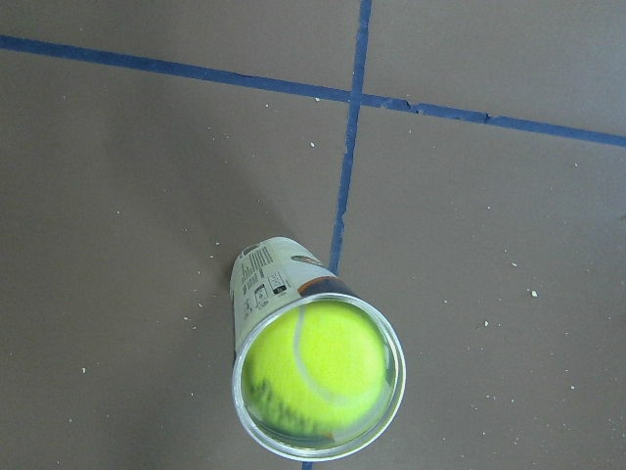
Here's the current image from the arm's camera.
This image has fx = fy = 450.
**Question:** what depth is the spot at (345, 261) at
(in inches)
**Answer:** 16 in

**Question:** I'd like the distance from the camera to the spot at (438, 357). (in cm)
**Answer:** 44 cm

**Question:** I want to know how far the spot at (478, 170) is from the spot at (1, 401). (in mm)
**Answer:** 457 mm

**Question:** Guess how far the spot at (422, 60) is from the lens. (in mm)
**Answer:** 396 mm

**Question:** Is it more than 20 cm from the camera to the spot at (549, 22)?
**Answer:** Yes

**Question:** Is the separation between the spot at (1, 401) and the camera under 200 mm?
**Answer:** No

